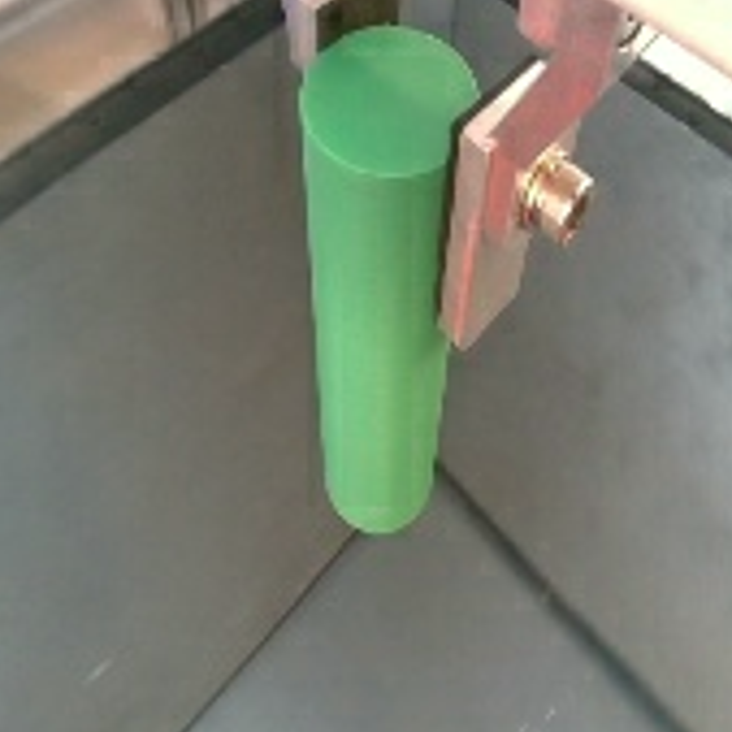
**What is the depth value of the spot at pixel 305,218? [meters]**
0.377

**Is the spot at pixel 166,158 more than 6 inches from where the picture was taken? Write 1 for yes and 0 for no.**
1

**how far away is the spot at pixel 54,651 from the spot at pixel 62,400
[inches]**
3.5

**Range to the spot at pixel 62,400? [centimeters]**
31.3

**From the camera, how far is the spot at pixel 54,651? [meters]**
0.315

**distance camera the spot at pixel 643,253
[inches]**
14.5

